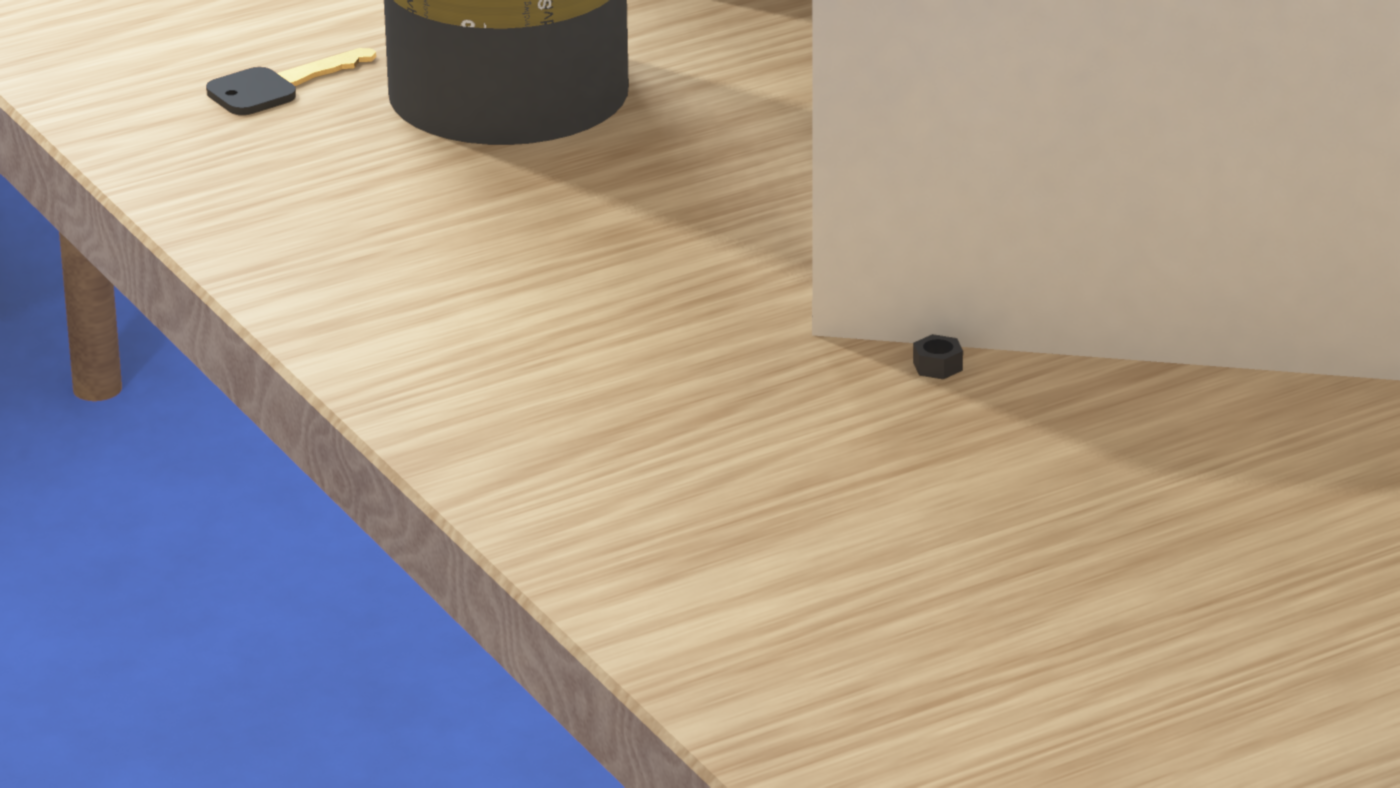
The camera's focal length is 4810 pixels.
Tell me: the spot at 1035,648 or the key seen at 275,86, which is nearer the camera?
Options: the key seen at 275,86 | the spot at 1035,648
the spot at 1035,648
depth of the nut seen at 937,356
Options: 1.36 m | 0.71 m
1.36 m
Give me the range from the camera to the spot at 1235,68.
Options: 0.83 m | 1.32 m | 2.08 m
1.32 m
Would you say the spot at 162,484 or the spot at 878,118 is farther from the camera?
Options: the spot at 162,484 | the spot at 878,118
the spot at 162,484
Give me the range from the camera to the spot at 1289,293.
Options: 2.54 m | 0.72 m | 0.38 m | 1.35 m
1.35 m
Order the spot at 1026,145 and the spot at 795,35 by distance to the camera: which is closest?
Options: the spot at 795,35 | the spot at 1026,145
the spot at 1026,145
